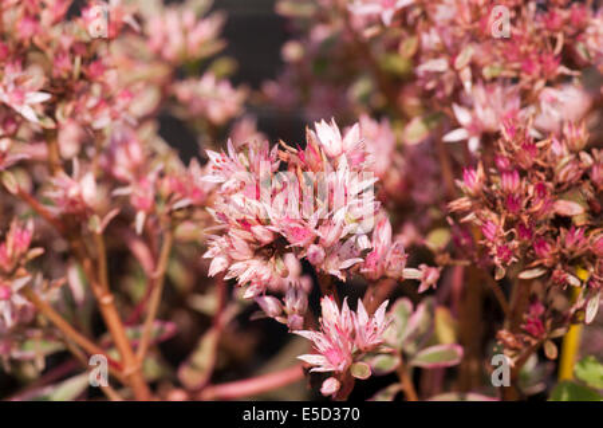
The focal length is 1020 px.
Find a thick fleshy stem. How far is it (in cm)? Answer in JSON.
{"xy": [115, 322], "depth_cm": 26.2}
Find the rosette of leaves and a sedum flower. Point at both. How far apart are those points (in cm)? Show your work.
Rosette of leaves: pixel (416, 341), depth ≈ 27.4 cm
Sedum flower: pixel (343, 340), depth ≈ 21.5 cm
Gap in the image plane ≈ 2.3 cm
Depth gap = 27.4 - 21.5 = 5.9 cm
Total distance = sqrt(gap in the image plane^2 + depth gap^2) = sqrt(2.3^2 + 5.9^2) = 6.3 cm
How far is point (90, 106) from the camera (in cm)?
25.4
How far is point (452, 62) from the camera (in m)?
0.251
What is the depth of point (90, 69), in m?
0.252
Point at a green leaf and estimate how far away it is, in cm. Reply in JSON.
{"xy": [60, 391], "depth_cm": 27.2}
